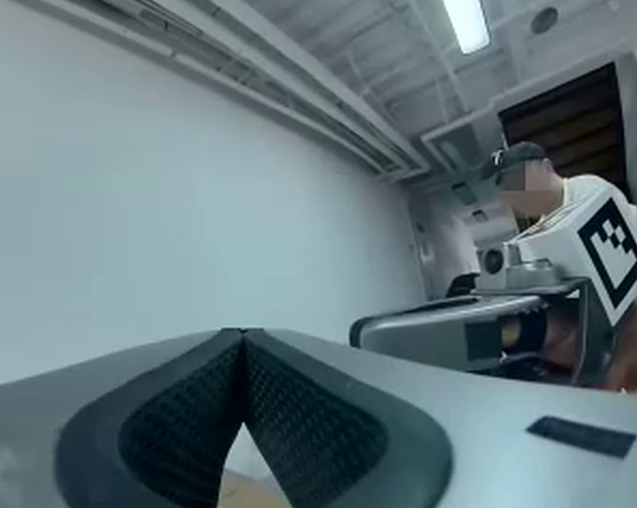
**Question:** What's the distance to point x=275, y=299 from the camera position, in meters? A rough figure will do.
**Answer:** 1.8 m.

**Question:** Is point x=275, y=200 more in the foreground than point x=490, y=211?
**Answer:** Yes.

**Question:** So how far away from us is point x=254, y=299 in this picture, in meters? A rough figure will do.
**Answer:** 1.6 m.

